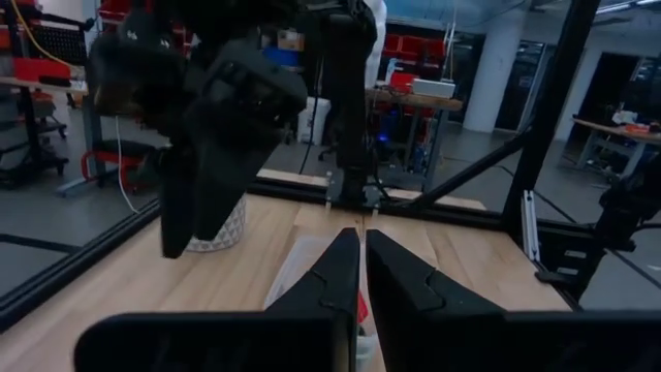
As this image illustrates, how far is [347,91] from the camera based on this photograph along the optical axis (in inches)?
23.37

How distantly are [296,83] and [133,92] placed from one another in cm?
11.0

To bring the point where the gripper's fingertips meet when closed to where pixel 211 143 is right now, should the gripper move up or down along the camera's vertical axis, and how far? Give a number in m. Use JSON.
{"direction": "up", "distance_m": 0.048}

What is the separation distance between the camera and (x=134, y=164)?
9.040 ft

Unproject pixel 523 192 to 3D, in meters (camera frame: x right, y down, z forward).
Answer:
(0.426, 0.008, 0.744)

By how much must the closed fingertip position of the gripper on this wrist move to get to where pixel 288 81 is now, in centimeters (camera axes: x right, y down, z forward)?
(-3.8, -8.7, 9.9)

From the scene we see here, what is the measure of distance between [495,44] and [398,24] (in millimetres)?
1680

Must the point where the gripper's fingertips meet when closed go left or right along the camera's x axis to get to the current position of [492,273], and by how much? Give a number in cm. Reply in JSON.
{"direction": "right", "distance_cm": 27.9}

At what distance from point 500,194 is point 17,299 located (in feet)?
12.183

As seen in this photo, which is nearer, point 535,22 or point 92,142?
point 92,142

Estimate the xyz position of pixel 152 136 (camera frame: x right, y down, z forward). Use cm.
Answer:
(-193.2, -56.1, 355.7)

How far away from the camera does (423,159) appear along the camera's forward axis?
3.561 m

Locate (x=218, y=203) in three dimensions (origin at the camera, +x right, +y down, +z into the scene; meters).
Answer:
(-0.072, 0.009, 0.210)

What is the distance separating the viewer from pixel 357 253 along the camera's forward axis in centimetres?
8.7

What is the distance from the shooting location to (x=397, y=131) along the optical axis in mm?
3554

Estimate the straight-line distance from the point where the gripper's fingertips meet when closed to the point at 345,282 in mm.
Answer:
41

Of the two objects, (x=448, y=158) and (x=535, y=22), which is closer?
(x=448, y=158)

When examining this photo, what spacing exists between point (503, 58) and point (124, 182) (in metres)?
5.434

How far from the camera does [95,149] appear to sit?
2749mm

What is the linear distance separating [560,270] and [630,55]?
6.106 m

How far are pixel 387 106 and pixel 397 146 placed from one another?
0.415 meters

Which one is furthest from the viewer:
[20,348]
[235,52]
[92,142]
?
[92,142]

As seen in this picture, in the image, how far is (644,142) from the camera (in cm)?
411.8

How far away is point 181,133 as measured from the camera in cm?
25.3

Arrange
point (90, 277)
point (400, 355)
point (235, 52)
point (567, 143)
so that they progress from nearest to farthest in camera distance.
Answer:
point (400, 355) → point (235, 52) → point (90, 277) → point (567, 143)

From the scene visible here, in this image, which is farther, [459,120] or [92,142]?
[459,120]

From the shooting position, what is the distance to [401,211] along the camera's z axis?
0.786 meters
